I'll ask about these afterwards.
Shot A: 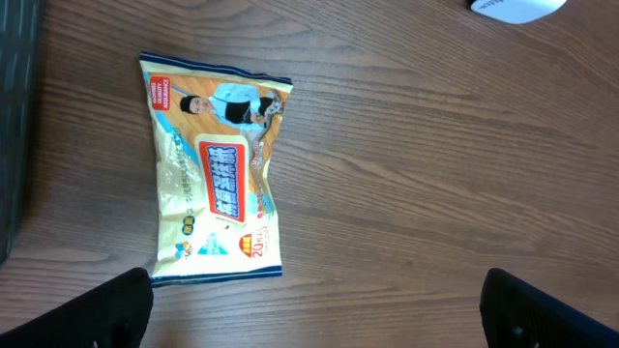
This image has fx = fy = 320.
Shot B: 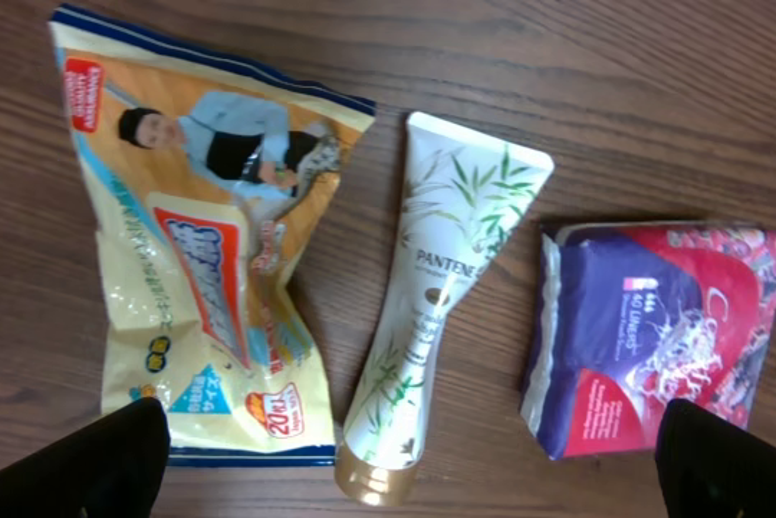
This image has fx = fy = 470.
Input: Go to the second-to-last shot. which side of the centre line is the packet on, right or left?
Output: left
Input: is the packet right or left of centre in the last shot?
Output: right
